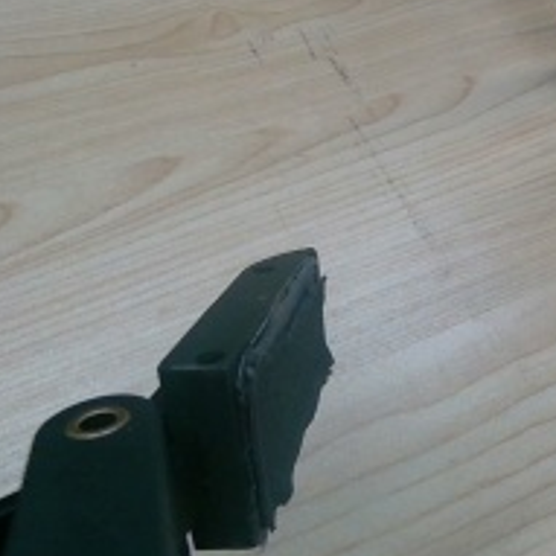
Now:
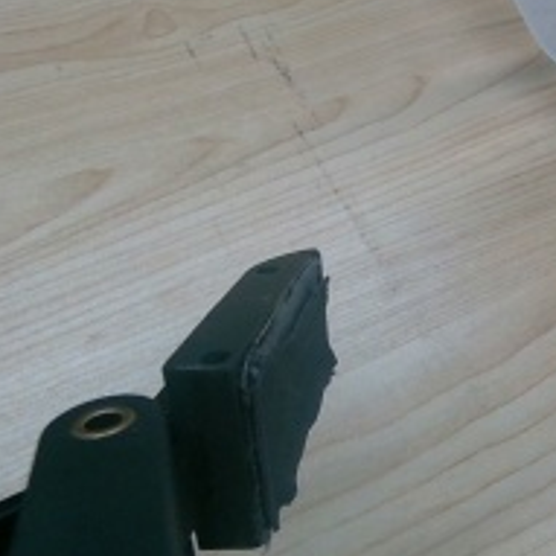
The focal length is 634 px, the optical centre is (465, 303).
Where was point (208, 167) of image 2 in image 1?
[270, 156]
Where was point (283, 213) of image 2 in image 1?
[341, 201]
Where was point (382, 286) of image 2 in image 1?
[434, 270]
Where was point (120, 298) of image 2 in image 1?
[189, 274]
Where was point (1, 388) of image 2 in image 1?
[79, 354]
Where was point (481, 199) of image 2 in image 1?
[529, 191]
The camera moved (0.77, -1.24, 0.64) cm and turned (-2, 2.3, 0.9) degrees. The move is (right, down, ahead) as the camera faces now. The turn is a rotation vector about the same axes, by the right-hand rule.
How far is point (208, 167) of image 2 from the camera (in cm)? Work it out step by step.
In image 1: (270, 156)
Lens distortion: small
Without the rotation = (270, 156) rotated by (2, -2.3, -0.9) degrees = (237, 134)
Disparity in y = 134 - 167 = -33 px
Pixels from centre = 134 - 303 = -169 px
Depth = (focal length × move down - pixels from centre × move ahead) / disparity = (634 × (-1.24) - (-169) × 0.64) / (-33) = (-786.16 - (-108.16)) / (-33) = -678 / (-33) = 20.5 cm
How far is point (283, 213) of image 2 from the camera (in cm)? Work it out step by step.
In image 1: (341, 201)
Lens distortion: small
Without the rotation = (341, 201) rotated by (2, -2.3, -0.9) degrees = (312, 179)
Disparity in y = 179 - 213 = -34 px
Pixels from centre = 179 - 303 = -124 px
Depth = (focal length × move down - pixels from centre × move ahead) / disparity = (634 × (-1.24) - (-124) × 0.64) / (-34) = (-786.16 - (-79.36)) / (-34) = -706.8 / (-34) = 20.8 cm
